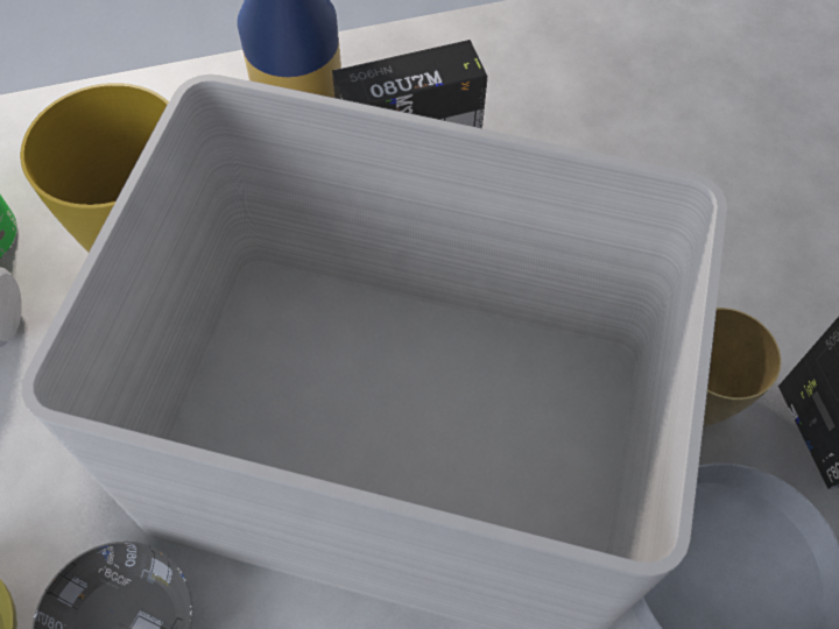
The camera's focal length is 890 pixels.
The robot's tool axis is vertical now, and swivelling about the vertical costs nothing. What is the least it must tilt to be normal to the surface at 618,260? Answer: Approx. 90°.
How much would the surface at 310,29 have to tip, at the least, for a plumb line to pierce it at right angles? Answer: Approx. 63°.
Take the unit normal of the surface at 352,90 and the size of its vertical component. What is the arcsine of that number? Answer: Approx. 90°.
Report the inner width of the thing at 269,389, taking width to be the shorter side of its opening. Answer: Approx. 196 mm.
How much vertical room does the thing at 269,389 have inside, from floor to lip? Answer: Approx. 183 mm.
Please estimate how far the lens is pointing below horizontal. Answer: Approx. 61°.
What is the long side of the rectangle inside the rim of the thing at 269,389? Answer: Approx. 281 mm.
